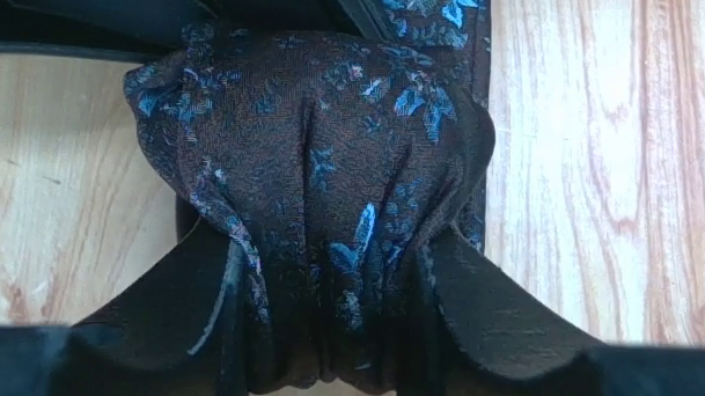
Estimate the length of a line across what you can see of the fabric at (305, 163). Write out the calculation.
Physical size ≈ 5.7 cm
Endpoints: (294, 383), (313, 34)
Size in pixels = √((313 - 294)² + (383 - 34)²) = 350 px
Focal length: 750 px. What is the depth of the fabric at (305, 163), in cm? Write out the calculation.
Distance from the camera = focal length · physical size / size in pixels = 750 · 5.7 / 350 = 12.2 cm
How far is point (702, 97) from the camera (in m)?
0.17
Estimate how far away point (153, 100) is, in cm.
12.7
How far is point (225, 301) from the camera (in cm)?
8.5
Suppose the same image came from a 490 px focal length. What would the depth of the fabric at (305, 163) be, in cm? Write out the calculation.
Distance from the camera = focal length · physical size / size in pixels = 490 · 5.7 / 350 = 8.0 cm
